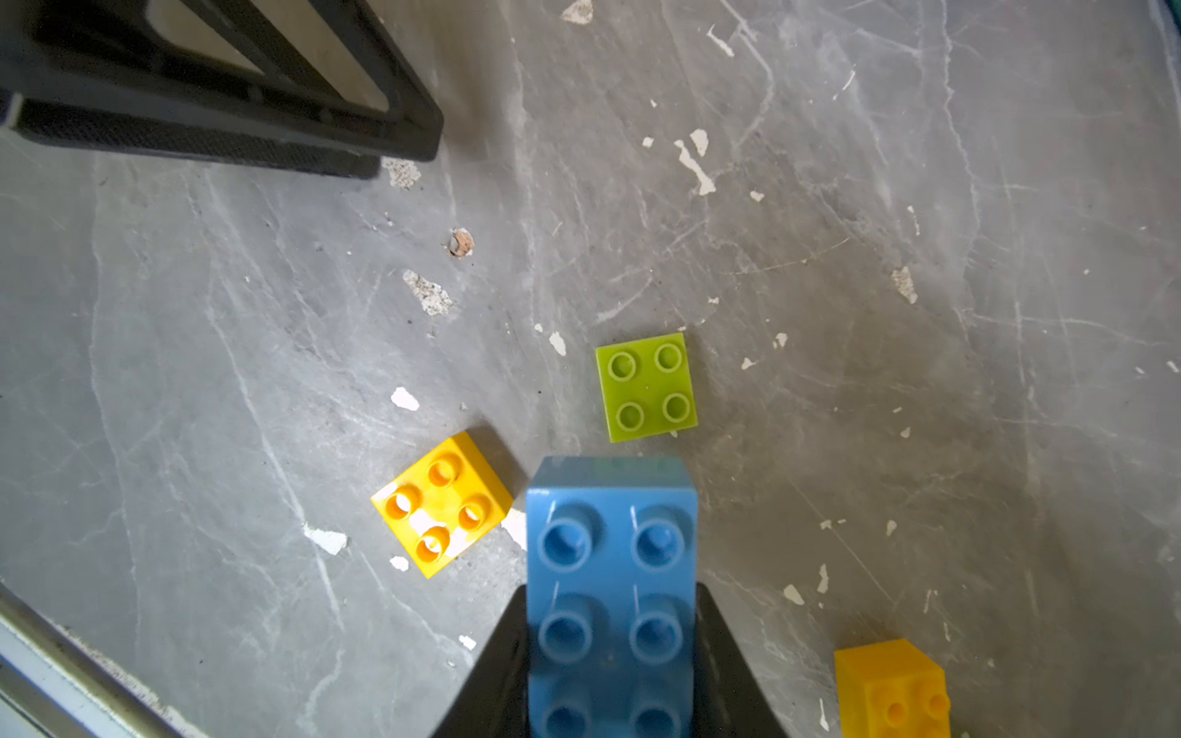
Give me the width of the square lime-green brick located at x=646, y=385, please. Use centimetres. Best guess: 3.2 cm.
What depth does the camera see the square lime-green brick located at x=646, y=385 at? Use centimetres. About 14.4 cm.
